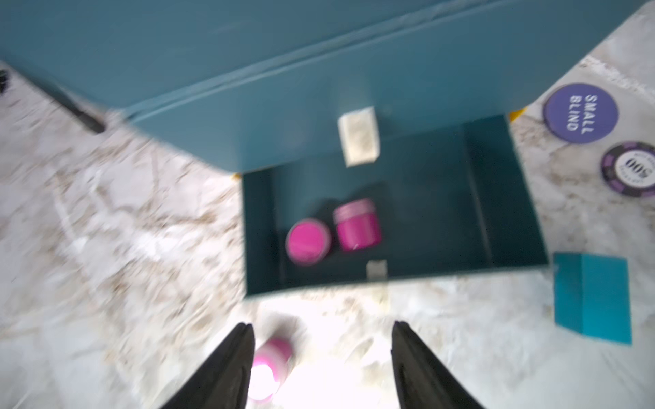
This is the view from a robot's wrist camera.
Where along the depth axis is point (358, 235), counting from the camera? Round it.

18 centimetres

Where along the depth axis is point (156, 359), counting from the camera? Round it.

24 centimetres

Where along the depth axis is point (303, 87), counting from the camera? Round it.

8 centimetres

